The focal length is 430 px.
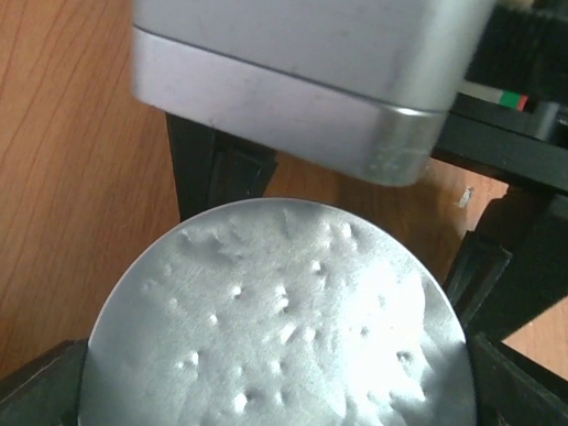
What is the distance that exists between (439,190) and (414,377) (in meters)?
0.105

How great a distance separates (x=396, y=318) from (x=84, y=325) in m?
0.118

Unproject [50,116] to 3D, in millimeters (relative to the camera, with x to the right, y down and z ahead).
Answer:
(-105, -43, 189)

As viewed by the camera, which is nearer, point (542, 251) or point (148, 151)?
point (542, 251)

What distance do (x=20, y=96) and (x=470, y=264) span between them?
0.199 metres

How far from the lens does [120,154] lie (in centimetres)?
18.3

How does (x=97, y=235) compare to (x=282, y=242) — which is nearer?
(x=282, y=242)

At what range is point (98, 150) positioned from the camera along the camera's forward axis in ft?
0.602

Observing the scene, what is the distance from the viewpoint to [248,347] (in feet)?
0.303

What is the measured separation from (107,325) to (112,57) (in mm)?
153

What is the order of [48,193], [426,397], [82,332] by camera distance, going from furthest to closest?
[48,193]
[82,332]
[426,397]

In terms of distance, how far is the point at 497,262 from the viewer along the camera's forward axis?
11.1cm

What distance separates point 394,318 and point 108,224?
12.3cm

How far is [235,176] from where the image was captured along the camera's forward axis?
0.120 m

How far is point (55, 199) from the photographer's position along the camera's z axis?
175 mm

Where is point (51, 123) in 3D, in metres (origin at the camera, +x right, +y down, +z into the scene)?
(-0.103, -0.040, 0.188)

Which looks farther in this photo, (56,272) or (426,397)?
(56,272)

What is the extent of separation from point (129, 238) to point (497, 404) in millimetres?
142

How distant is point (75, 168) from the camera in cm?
18.0

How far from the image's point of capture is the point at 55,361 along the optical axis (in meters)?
0.079

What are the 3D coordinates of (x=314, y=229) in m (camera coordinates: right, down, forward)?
(0.007, 0.004, 0.103)

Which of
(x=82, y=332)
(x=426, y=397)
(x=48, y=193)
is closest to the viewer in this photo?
(x=426, y=397)

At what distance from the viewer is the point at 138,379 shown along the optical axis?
88mm
